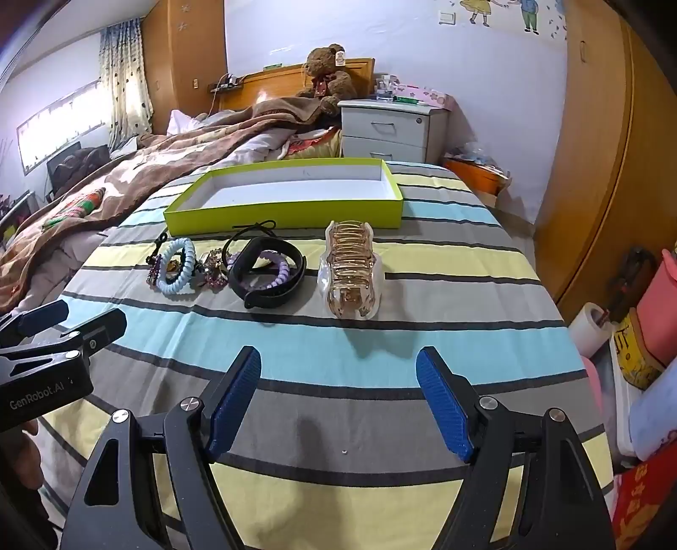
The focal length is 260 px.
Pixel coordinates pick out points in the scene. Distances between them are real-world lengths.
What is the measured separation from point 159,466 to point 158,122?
281.3cm

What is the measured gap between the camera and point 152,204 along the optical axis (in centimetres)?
36.5

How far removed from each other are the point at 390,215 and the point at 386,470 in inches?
8.93

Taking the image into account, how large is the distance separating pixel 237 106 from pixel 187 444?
2339mm

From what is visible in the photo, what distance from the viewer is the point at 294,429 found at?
0.411ft

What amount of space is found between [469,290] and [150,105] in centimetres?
296.6

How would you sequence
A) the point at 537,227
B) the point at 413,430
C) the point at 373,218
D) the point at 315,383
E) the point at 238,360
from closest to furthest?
the point at 238,360 < the point at 413,430 < the point at 315,383 < the point at 373,218 < the point at 537,227

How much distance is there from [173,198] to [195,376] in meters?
0.362

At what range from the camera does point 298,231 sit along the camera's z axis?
267mm

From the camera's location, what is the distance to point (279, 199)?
32.4cm

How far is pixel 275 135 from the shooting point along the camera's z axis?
87.3 cm

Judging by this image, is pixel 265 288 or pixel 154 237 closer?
pixel 265 288

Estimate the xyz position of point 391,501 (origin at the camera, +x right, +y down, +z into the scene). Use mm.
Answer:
(27, 107, 93)

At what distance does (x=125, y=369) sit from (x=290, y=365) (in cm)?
13.4

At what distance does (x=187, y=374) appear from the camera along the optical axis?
0.480 ft

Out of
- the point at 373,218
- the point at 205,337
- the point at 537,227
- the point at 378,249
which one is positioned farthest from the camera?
the point at 537,227

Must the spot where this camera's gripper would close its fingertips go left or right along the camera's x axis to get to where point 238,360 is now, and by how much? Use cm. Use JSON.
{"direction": "left", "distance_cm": 4.1}

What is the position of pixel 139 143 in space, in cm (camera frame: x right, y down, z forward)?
(-176.8, -126.6, 158.0)

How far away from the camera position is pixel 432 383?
3.72 inches

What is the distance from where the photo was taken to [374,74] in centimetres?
110.9

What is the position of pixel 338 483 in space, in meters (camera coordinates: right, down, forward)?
(0.001, 0.099, 0.102)

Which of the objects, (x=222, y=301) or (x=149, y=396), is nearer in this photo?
(x=149, y=396)

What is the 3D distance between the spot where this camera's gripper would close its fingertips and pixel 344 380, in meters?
0.028

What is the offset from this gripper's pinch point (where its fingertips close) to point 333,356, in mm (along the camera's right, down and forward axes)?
(-3, 9, 31)

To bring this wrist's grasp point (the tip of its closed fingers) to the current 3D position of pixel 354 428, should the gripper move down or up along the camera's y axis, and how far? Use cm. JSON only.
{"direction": "down", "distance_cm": 4.1}

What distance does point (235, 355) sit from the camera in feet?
0.525

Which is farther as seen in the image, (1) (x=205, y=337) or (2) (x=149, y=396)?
(1) (x=205, y=337)
